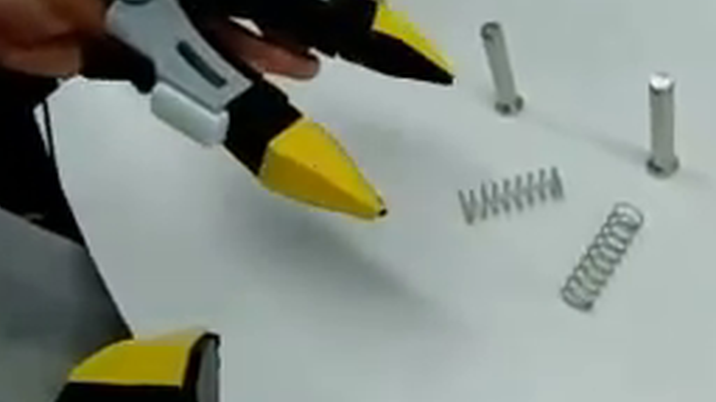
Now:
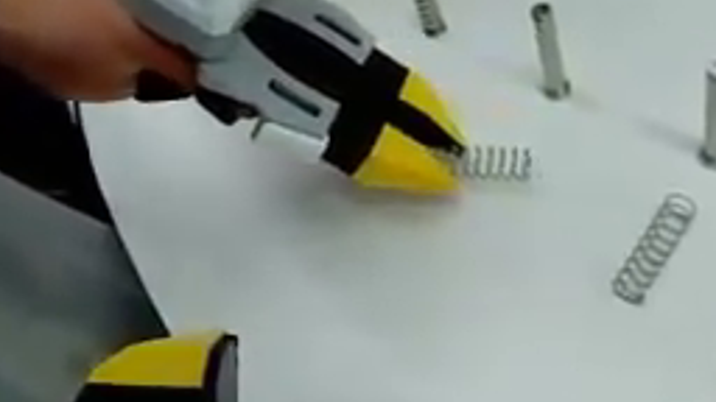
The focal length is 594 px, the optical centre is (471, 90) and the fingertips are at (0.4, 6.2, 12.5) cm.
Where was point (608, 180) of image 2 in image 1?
[558, 192]
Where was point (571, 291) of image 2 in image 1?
[523, 302]
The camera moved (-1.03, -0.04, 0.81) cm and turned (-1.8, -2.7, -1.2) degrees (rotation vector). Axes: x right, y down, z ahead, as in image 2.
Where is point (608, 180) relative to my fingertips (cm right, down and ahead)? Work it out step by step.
Same point in image 1: (558, 192)
Lens distortion: small
With the camera's turn undone = (558, 192) rotated by (1.8, 2.7, 1.2) degrees = (584, 176)
Parallax in x = 584 - 608 = -24 px
Pixels from centre = 584 - 471 = 113 px
Depth = (focal length * move right - pixels from centre * move ahead) / parallax = (594 * (-1.03) - 113 * 0.81) / (-24) = (-611.82 - 91.53) / (-24) = -703.35 / (-24) = 29.3 cm
Right of the camera ~ 7.0 cm
Down from the camera ~ 4.5 cm
Offset = (right, down, depth) - fingertips = (7.0, 4.5, 29.3) - (0.4, 6.2, 12.5) = (6.6, -1.7, 16.8) cm
If I closed now, would that point be between the fingertips? no
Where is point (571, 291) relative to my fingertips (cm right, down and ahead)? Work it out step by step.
Same point in image 1: (523, 302)
Lens distortion: too large to triangulate
Depth ~ 24.4 cm
Right of the camera ~ 4.4 cm
Down from the camera ~ 8.7 cm
Offset = (right, down, depth) - fingertips = (4.4, 8.7, 24.4) - (0.4, 6.2, 12.5) = (4.0, 2.5, 11.9) cm
If I closed now, would that point be between the fingertips? no
